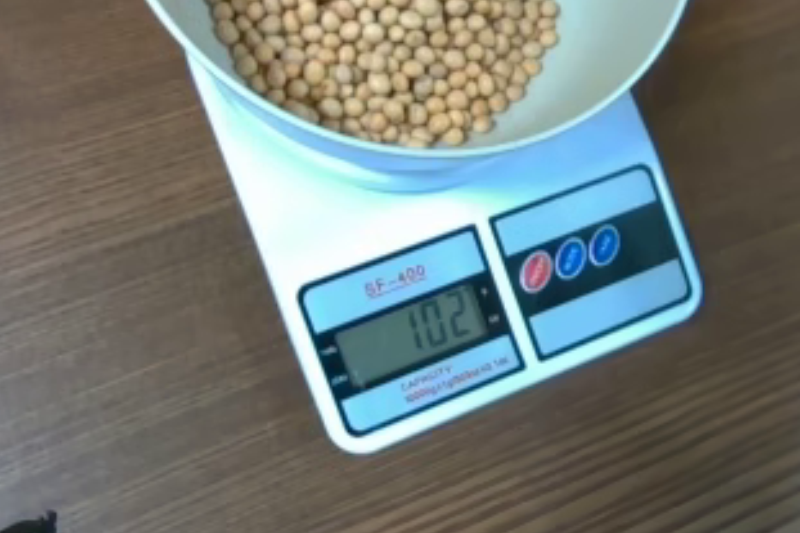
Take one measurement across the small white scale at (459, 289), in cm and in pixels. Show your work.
Real size ≈ 14.9 cm
Edges: (265, 265), (642, 126)
Apparent size = √((642 − 265)² + (265 − 126)²) = 402 px
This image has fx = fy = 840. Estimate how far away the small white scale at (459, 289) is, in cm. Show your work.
Depth = focal length × real size ÷ apparent size = 840 × 14.9 ÷ 402 = 31.1 cm
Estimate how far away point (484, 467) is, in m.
0.31
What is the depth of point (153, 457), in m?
0.29
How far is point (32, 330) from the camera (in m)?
0.28
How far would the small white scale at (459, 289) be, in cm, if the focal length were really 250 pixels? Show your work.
Depth = focal length × real size ÷ apparent size = 250 × 14.9 ÷ 402 = 9.3 cm
